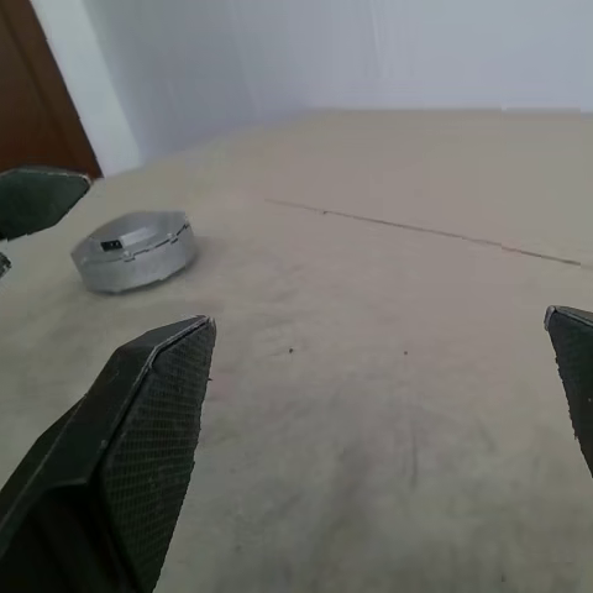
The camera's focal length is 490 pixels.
need width of the closed motor housing near (135, 250)
No need to be exact.
=> The closed motor housing near (135, 250) is approximately 86 mm in width.
How far does the camera sit from the closed motor housing near (135, 250)? No need to be exact.
=> The depth of the closed motor housing near (135, 250) is 348 mm.
